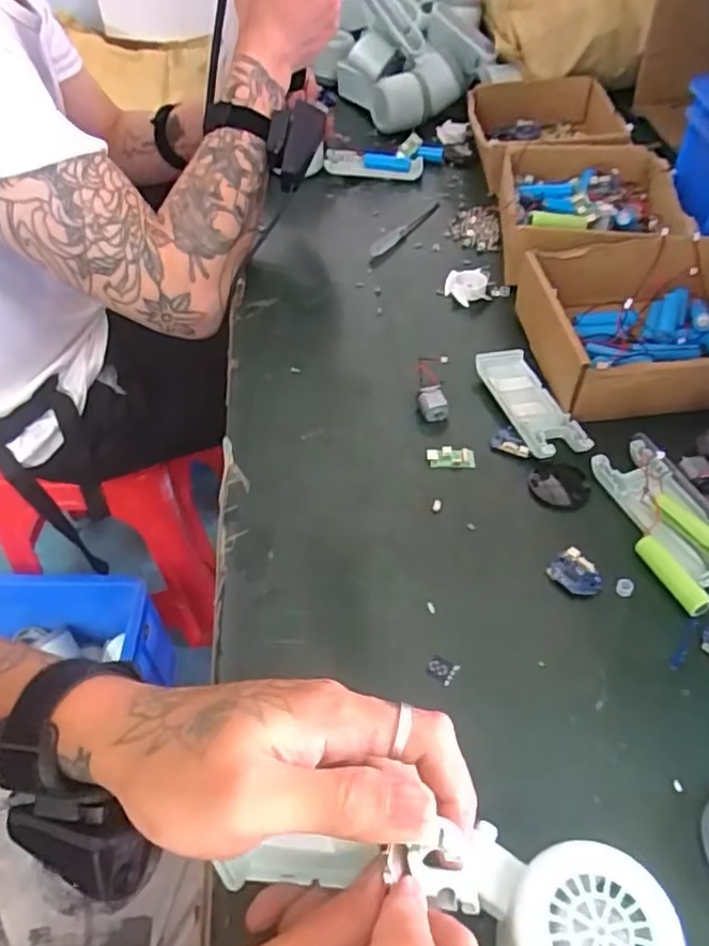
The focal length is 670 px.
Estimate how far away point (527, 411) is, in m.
0.466
